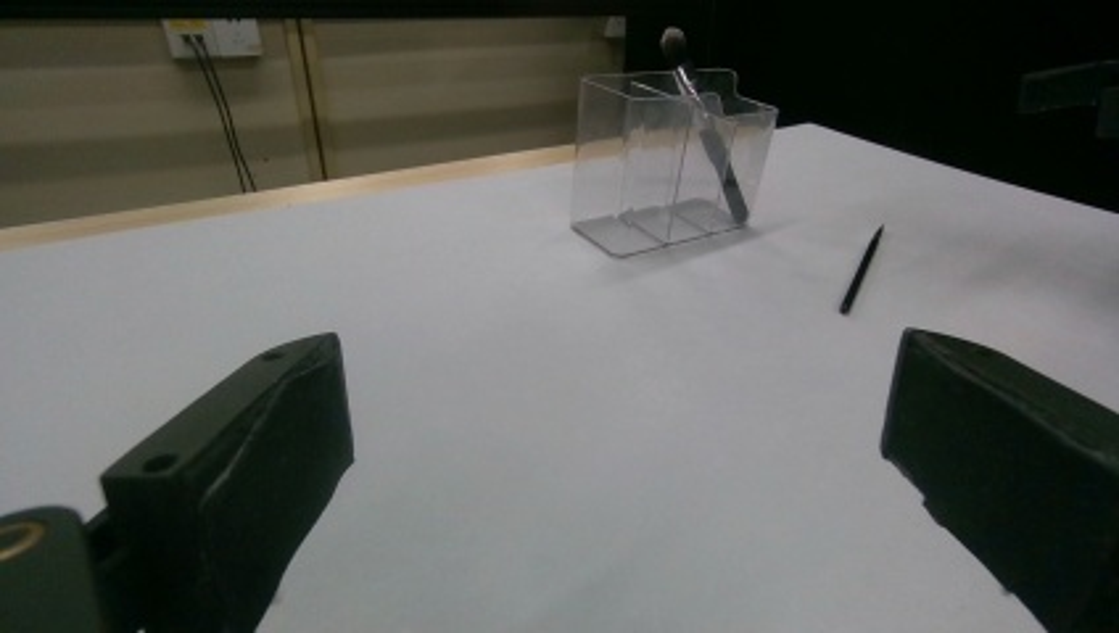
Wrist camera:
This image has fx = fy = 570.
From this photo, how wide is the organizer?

~13.1 cm

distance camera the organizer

~34.2 cm

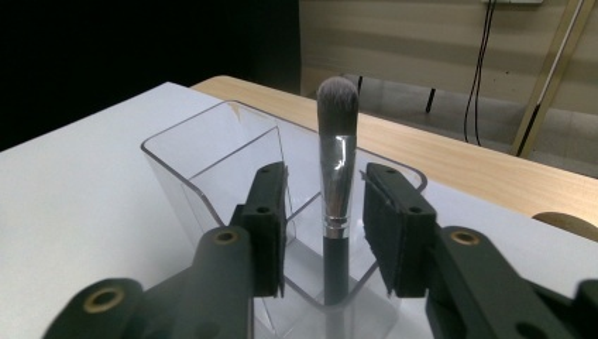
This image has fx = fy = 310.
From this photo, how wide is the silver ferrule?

~1.2 cm

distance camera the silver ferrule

~12.8 cm

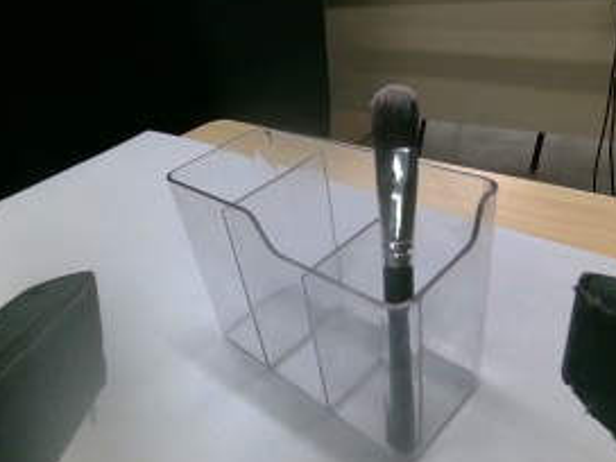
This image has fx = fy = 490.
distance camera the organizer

~21.1 cm

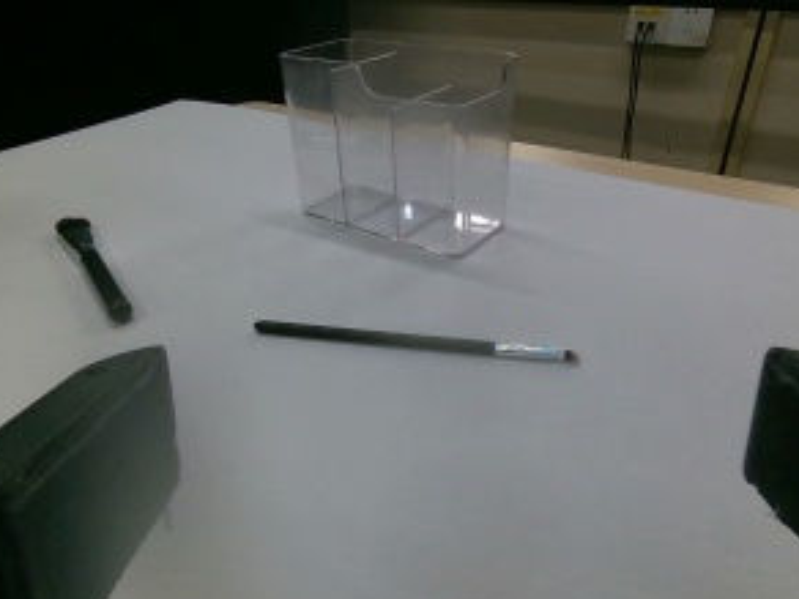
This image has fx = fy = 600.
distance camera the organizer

~30.8 cm

